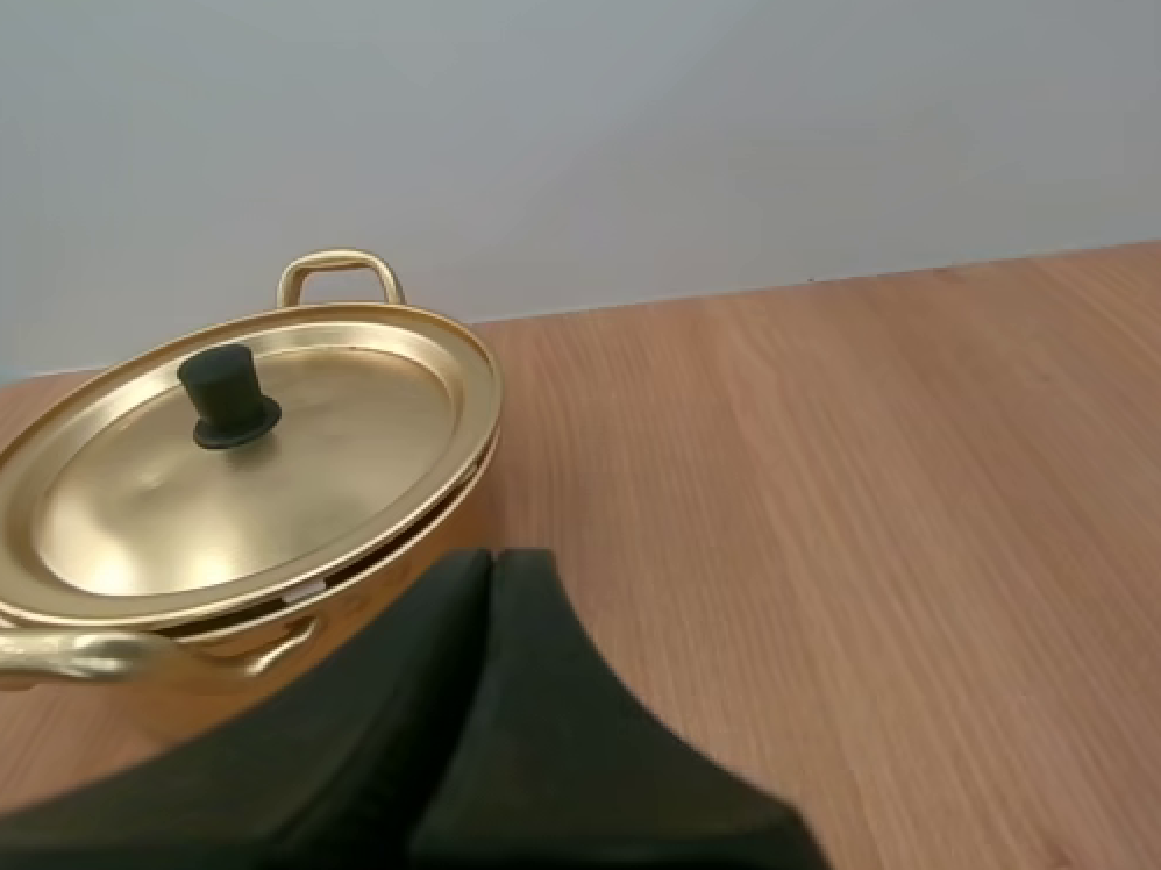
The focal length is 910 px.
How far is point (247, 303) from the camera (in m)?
0.492
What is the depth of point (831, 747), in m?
0.252
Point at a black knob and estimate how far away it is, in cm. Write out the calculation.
Pixel: (226, 396)
Opposite edges: (218, 348), (242, 445)
Size in the image = sqrt((242 - 218)^2 + (445 - 348)^2) = 100 px
True size: about 3.0 cm
Distance from the camera = focal length * true size / size in the image = 910 * 3.0 / 100 = 27.3 cm
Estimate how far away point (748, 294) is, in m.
0.496
